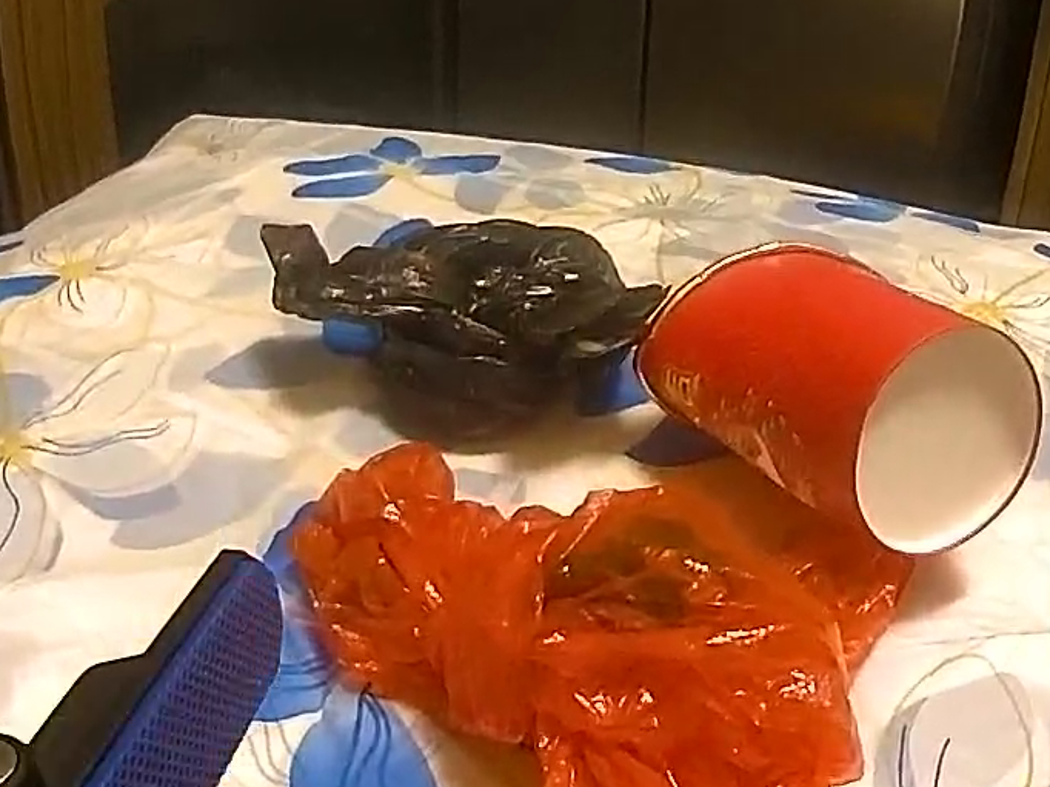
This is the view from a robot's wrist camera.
Printing this photo line by line beginning at the top, would the red plastic wrapper at <670, 639> start printing earlier than the red cup at <875, 402>?
=> no
If a tape measure were stretched from the red plastic wrapper at <670, 639> to the red cup at <875, 402>, which way would it unroll in the image, left or right?
=> right
If the red cup at <875, 402> is to end up where the red plastic wrapper at <670, 639> is now, must it go right or left in the camera view?
=> left
